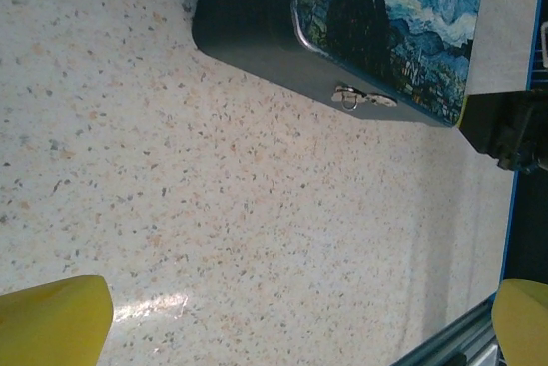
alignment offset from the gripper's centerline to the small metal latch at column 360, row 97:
Right: 3.3cm / up: 0.2cm
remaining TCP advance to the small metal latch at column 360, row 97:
14.1cm
